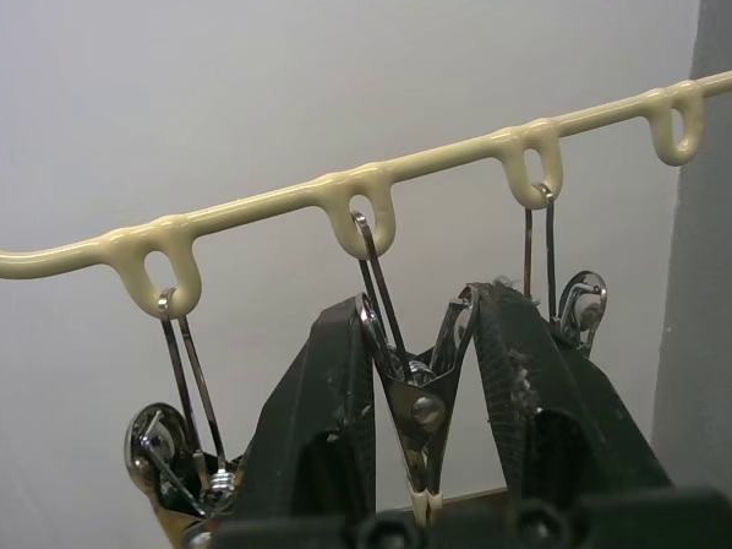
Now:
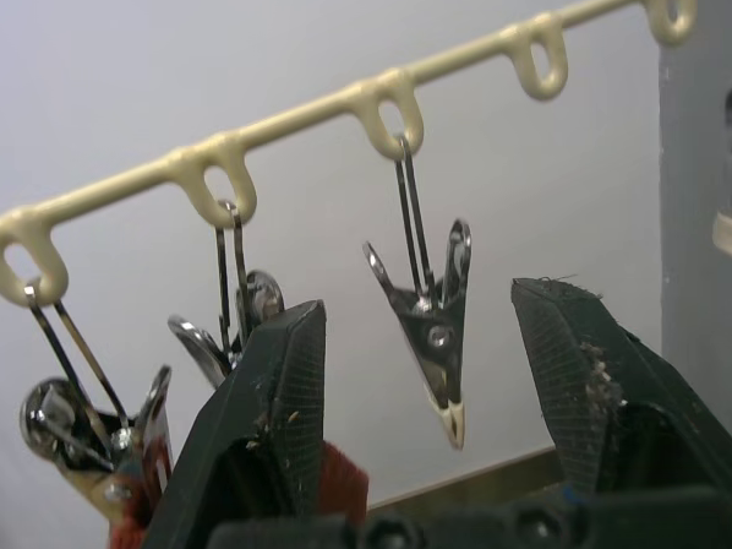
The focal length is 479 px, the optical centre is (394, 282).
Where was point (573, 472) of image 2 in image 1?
on the gripper
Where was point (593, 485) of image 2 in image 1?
on the gripper
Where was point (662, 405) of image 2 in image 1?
on the gripper
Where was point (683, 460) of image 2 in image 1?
on the gripper
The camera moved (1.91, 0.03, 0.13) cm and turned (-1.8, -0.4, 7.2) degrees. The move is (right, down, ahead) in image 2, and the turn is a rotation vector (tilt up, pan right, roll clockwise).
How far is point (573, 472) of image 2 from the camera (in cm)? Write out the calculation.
In image 1: it moves with the camera, so can't triangulate
Depth ≈ 7.5 cm
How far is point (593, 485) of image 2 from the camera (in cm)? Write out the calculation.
In image 1: it moves with the camera, so can't triangulate
Depth ≈ 7.0 cm
